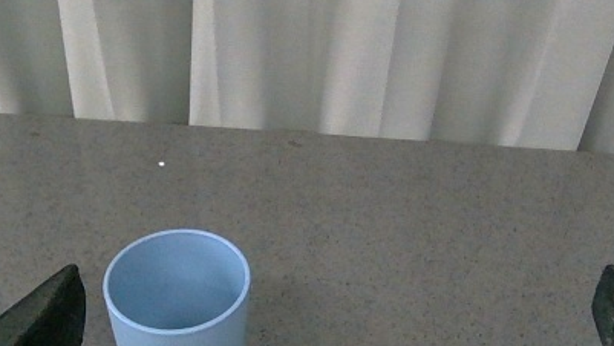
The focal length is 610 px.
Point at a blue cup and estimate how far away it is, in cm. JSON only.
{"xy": [176, 287], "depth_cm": 38.4}
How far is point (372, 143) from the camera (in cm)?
66.2
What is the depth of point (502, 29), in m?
0.626
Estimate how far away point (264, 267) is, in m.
0.489
